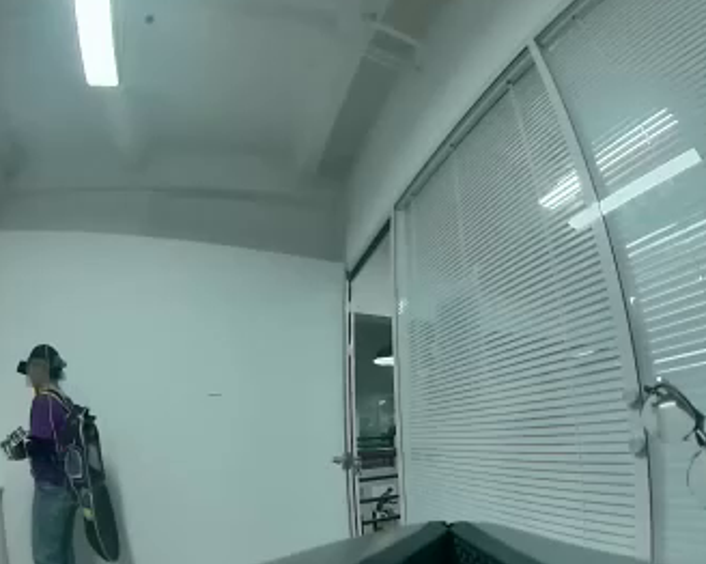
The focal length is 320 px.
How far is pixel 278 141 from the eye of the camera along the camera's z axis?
297.0 centimetres

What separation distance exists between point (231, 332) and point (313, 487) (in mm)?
1296

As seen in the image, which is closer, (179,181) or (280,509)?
(280,509)

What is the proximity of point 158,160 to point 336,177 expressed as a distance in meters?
1.65

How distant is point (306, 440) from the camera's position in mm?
2249

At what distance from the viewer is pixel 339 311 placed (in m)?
2.79

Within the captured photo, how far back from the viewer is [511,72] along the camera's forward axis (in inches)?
41.58

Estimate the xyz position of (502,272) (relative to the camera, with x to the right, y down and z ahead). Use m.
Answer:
(0.493, -0.046, 1.015)

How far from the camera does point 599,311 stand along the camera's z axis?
636 millimetres

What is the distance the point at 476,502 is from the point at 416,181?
1.52 m

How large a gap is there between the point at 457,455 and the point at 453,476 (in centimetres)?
9.5

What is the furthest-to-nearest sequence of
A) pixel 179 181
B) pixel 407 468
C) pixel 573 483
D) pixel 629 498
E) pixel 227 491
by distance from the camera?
1. pixel 179 181
2. pixel 227 491
3. pixel 407 468
4. pixel 573 483
5. pixel 629 498

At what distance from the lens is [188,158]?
297.9 centimetres

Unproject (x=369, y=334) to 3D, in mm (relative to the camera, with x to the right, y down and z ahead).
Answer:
(138, 473, 2922)

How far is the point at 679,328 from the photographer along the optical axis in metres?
0.44

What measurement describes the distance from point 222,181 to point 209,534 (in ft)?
9.22

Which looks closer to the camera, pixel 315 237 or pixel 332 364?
pixel 332 364

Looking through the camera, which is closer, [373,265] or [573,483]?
[573,483]

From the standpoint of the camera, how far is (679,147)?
0.49 metres

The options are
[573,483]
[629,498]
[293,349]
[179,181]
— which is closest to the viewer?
[629,498]

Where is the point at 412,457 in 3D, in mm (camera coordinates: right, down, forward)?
(251, 812, 1342)

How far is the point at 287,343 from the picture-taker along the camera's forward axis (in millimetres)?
2534

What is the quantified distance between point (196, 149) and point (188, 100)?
57.2cm
